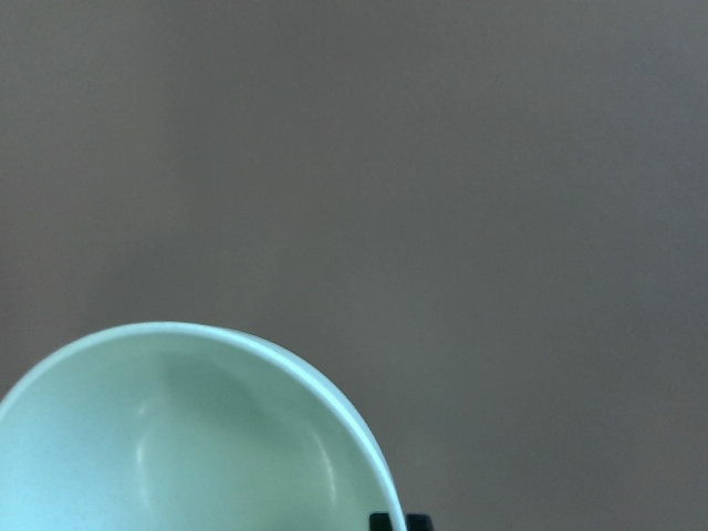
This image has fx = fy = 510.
> Taking depth into account, what's the distance between the spot at pixel 688,417 and the spot at pixel 354,217?
That's roughly 133 mm.
> If you stretched a string from the spot at pixel 426,151 straight to the spot at pixel 366,82, how long would it be?
It comes to 36 mm.
> Which would the camera see as farther away: the spot at pixel 63,416 or the spot at pixel 303,360?
The spot at pixel 303,360 lies farther out.
> What distance is there between the spot at pixel 63,416 and the spot at pixel 556,152?
It's about 191 mm.
> Give the depth of the spot at pixel 556,152 relative to the camera.
Maybe 177 mm.
